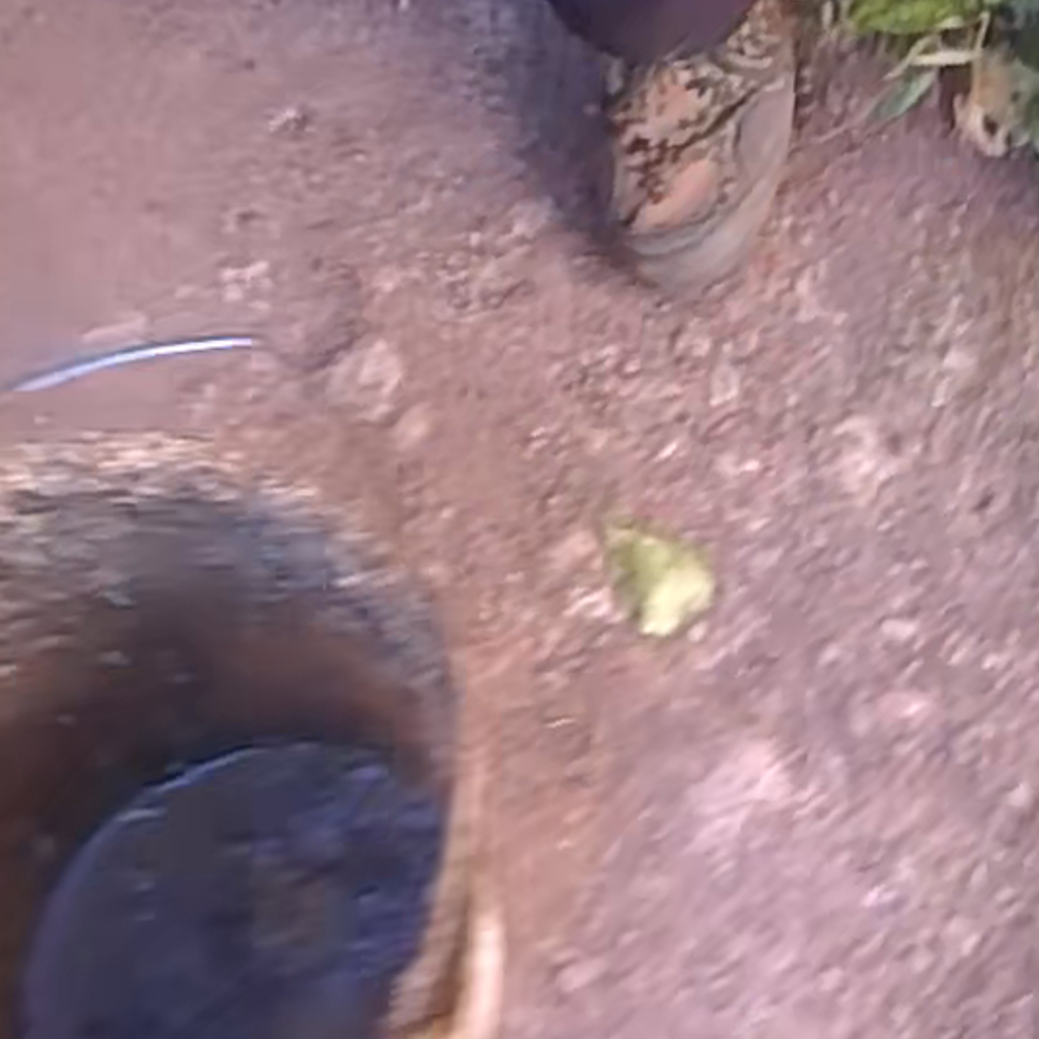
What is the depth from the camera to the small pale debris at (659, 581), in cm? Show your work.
Opposite edges: (652, 531), (653, 638)
True span parallel to the image plane ≈ 4.6 cm
Span in pixels = √((653 − 652)² + (638 − 531)²) = 107 px
Focal length ≈ 1320 px
Depth = focal length × true span / span in pixels = 1320 × 4.6 / 107 = 56.7 cm
